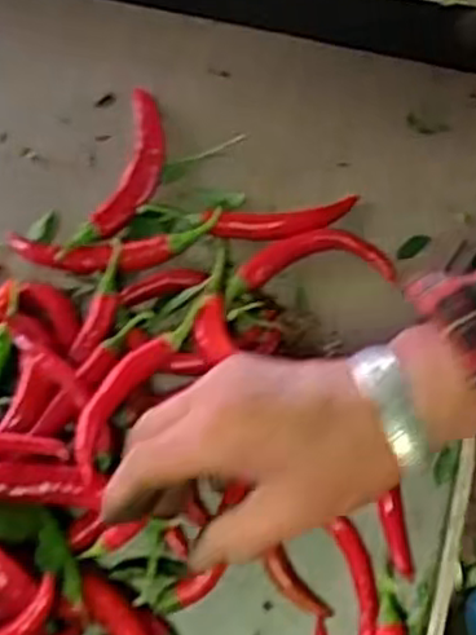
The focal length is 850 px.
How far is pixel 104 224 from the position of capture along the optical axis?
0.557 meters

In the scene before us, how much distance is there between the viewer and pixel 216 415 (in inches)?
13.36

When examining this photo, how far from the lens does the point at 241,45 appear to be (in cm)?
62.4

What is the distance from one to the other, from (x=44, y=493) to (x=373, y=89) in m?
0.350

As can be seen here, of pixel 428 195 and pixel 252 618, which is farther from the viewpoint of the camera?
pixel 428 195

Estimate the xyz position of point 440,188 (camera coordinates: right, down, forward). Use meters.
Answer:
(0.137, -0.087, 0.561)

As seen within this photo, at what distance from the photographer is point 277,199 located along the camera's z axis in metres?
0.563

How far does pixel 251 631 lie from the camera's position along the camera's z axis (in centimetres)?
47.3

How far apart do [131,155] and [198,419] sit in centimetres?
28.6

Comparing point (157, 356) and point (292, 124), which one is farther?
point (292, 124)

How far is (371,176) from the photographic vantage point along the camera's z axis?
56.7 cm

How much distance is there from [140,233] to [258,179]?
8.7 centimetres

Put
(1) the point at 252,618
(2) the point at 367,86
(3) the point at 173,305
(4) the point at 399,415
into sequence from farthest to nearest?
1. (2) the point at 367,86
2. (3) the point at 173,305
3. (1) the point at 252,618
4. (4) the point at 399,415

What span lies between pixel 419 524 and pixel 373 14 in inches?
13.38

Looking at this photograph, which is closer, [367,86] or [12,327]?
[12,327]

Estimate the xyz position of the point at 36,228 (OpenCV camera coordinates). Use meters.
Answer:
(-0.134, -0.060, 0.578)

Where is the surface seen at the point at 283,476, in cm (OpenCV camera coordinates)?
(1.8, 6.1, 32.9)

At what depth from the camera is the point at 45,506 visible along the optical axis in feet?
1.560

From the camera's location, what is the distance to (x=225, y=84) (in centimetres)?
60.4

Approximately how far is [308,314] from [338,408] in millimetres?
202

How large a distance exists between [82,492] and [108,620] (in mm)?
66

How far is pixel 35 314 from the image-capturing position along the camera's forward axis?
0.546m

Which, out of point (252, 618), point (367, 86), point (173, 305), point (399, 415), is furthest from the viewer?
point (367, 86)
